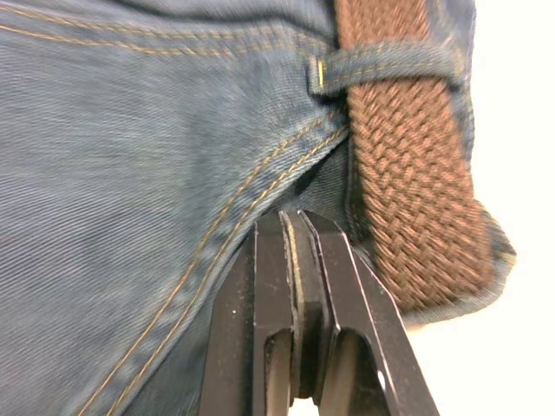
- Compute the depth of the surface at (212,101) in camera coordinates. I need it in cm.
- around 10 cm
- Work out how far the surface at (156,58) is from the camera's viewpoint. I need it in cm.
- around 10 cm
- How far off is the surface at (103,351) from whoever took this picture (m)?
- around 0.08 m
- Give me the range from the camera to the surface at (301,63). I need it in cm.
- around 10 cm
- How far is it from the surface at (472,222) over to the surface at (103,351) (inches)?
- around 4 in
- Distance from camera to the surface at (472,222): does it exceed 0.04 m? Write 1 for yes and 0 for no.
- 1
